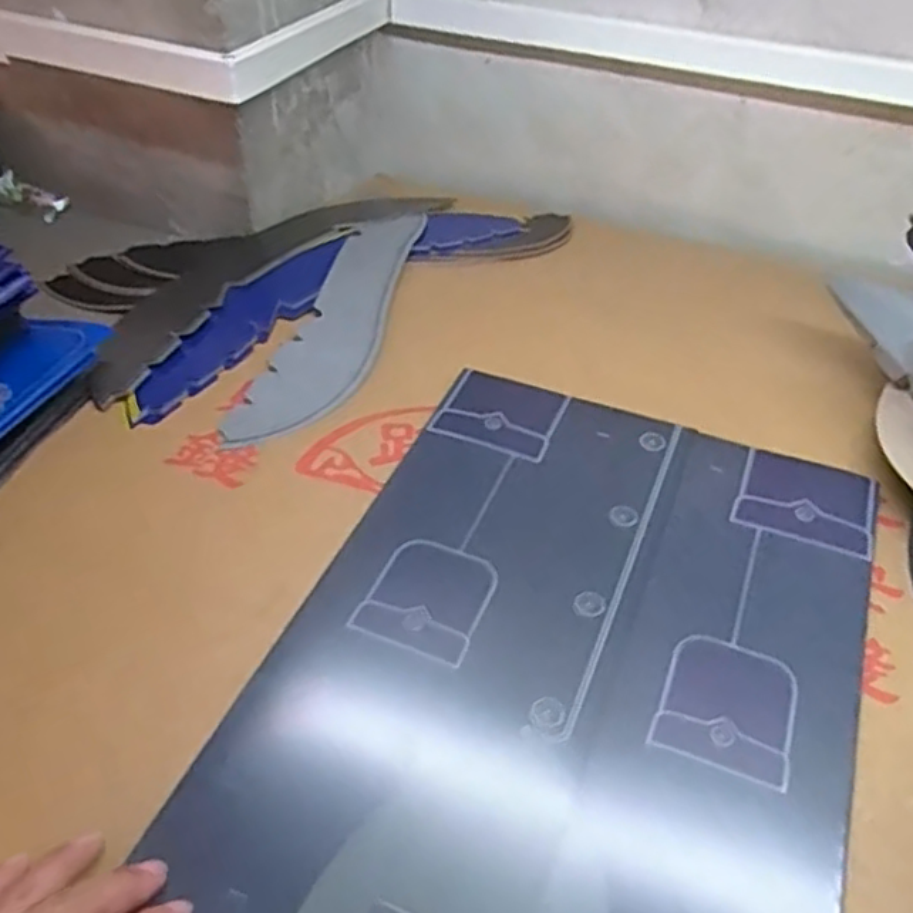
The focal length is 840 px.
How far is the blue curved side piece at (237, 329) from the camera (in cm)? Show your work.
Opposite edges: (127, 402), (342, 246)
True span ≈ 20.2 cm
Apparent span = √((342 - 127)² + (402 - 246)²) = 266 px
Depth = focal length · true span / apparent span = 840 · 20.2 / 266 = 63.8 cm
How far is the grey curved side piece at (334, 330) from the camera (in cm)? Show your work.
Opposite edges: (420, 215), (266, 438)
True span ≈ 21.0 cm
Apparent span = √((420 - 266)² + (438 - 215)²) = 271 px
Depth = focal length · true span / apparent span = 840 · 21.0 / 271 = 65.1 cm
